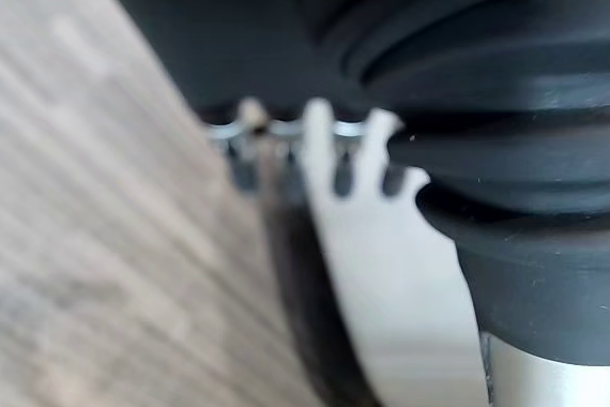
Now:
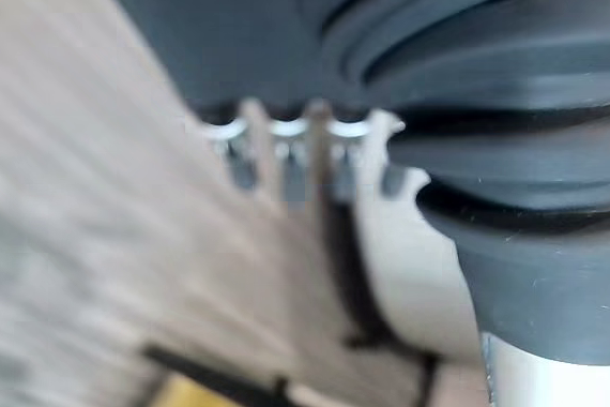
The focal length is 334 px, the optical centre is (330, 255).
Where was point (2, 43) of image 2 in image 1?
out of view
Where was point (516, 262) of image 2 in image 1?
on the gripper
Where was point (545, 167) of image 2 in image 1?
on the gripper
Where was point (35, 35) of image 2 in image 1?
out of view
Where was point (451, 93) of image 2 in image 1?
on the gripper
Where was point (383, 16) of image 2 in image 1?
on the gripper
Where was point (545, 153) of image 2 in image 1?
on the gripper
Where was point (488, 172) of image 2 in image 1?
on the gripper
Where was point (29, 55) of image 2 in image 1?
out of view
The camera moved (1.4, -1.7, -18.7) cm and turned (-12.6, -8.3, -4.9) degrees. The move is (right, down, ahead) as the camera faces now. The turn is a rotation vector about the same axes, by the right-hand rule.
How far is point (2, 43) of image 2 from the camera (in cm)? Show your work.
Match in image 1: out of view, so can't triangulate
Depth by eye ~ 36.9 cm
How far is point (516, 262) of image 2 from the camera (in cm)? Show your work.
Match in image 1: it moves with the camera, so can't triangulate
Depth by eye ~ 7.0 cm
